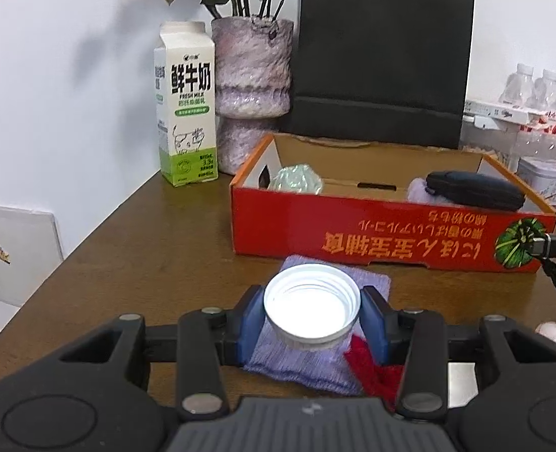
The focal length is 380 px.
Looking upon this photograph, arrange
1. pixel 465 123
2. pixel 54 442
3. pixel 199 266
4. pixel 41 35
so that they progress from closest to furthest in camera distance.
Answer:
pixel 54 442 < pixel 199 266 < pixel 465 123 < pixel 41 35

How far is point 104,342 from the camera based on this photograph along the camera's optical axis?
89 mm

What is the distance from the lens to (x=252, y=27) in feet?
1.538

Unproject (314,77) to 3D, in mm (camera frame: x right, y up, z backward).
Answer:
(50, 214, -511)

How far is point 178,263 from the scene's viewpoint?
0.356 m

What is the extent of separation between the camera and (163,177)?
57.1 centimetres

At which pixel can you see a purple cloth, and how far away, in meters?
(316, 362), 0.236 meters

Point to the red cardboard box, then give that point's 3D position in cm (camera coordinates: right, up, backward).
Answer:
(386,229), at (9.9, -0.3, -33.4)

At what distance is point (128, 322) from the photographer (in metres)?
0.096

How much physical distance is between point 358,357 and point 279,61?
435 millimetres

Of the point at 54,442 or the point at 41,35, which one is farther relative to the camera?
the point at 41,35

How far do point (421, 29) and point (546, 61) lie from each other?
320 mm

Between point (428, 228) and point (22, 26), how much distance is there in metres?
0.878

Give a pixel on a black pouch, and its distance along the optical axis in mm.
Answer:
(474, 191), 309 mm

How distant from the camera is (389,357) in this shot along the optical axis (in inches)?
3.91

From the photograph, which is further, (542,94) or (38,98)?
(38,98)

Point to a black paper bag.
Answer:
(381, 62)

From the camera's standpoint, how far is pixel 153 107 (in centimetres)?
66.2

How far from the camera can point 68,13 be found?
23.20 inches

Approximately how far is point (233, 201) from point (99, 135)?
0.509 m

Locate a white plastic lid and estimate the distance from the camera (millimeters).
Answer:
[311,310], 144 millimeters

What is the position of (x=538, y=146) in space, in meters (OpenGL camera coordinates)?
(0.477, 0.141, -0.560)

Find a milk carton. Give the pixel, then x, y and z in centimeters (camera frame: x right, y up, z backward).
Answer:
(187, 103), at (-12.8, 16.8, -49.3)
